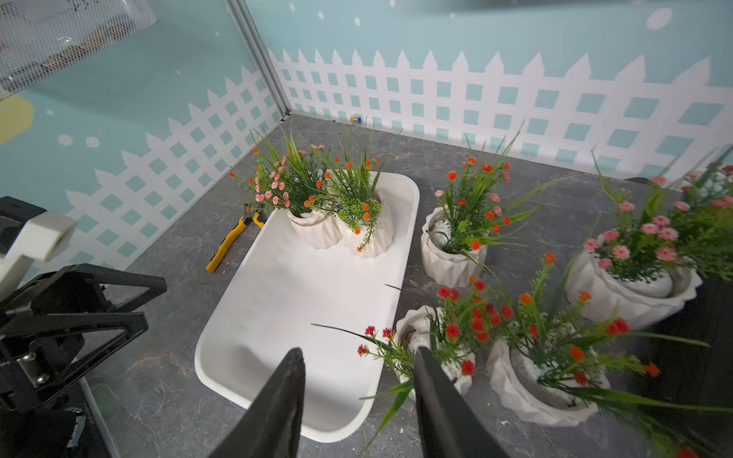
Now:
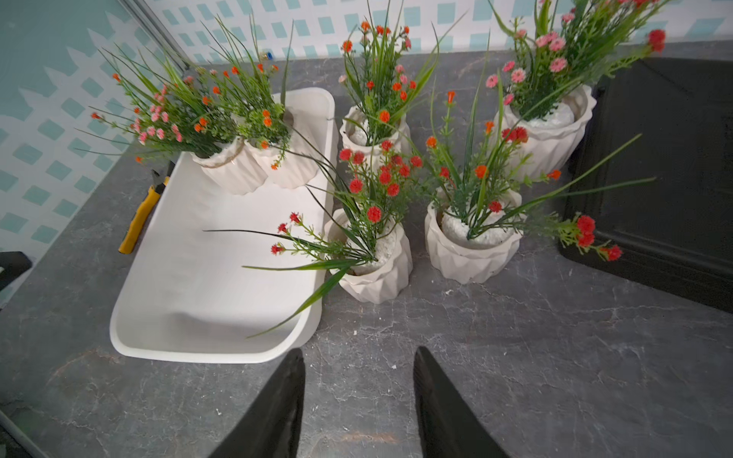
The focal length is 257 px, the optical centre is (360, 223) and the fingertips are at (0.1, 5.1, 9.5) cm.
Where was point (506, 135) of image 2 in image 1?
[607, 328]
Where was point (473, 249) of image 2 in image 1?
[546, 403]
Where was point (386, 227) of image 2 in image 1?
[461, 350]
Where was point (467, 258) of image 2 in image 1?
[537, 409]
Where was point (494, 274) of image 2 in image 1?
[560, 427]
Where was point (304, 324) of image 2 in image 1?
[365, 419]
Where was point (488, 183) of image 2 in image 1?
[580, 362]
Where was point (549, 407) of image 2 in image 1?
out of view
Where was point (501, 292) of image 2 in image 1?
[563, 445]
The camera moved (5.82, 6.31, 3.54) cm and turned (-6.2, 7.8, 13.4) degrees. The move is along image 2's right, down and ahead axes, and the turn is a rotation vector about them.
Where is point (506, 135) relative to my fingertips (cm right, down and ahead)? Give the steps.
In image 1: (607, 328)
Lens distortion: small, but non-square pixels can throw off triangulation
Depth ≈ 17.0 cm
Right of the camera ≈ 9.6 cm
Down from the camera ≈ -5.4 cm
From the fingertips = (right, down, depth) − fingertips = (9.6, -5.4, 17.0) − (0.1, 5.1, 9.5) = (9.5, -10.5, 7.5) cm
Is that point where the fingertips would close? no
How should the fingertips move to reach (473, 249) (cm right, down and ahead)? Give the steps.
In image 1: (546, 403)
Lens distortion: small, but non-square pixels can throw off triangulation
Depth ≈ 24.8 cm
Right of the camera ≈ 10.9 cm
Down from the camera ≈ 2.3 cm
From the fingertips = (right, down, depth) − fingertips = (10.9, 2.3, 24.8) − (0.1, 5.1, 9.5) = (10.8, -2.8, 15.3) cm
Is that point where the fingertips would close? no
